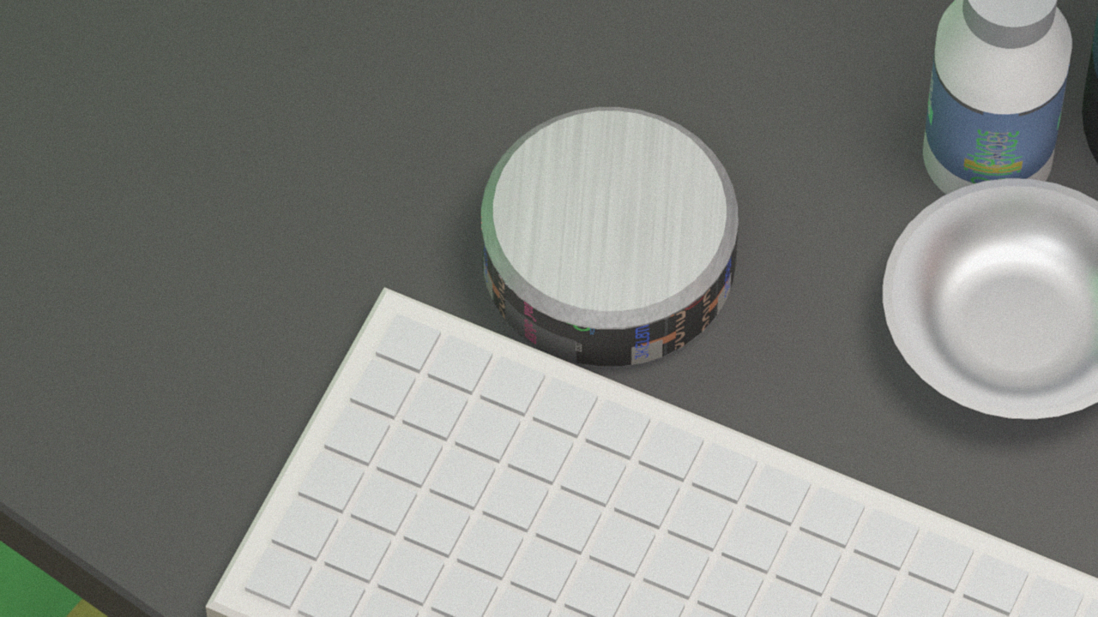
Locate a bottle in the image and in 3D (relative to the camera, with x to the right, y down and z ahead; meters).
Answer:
(996, 92), at (0.145, -0.070, 1.568)

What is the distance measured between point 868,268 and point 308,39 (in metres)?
0.21

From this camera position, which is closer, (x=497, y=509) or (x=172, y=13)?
(x=497, y=509)

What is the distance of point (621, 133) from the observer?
1.60 meters

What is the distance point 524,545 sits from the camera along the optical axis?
1553mm

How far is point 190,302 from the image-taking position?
161.4 centimetres

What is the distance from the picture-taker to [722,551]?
5.080 ft

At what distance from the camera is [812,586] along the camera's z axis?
1.54m

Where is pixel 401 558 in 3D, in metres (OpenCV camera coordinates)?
(-0.047, 0.080, 1.548)

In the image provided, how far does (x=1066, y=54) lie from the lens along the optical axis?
157.5 cm

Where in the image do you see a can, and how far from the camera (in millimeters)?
[609, 236], 1585 millimeters

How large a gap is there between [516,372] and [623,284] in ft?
0.15

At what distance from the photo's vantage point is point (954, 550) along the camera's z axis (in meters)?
1.55

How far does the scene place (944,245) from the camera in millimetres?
1612

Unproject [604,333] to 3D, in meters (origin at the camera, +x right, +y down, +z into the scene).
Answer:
(0.018, 0.008, 1.577)

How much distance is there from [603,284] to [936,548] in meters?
0.14

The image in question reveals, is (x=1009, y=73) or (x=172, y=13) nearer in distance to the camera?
(x=1009, y=73)

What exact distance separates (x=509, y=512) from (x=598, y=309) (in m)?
0.07
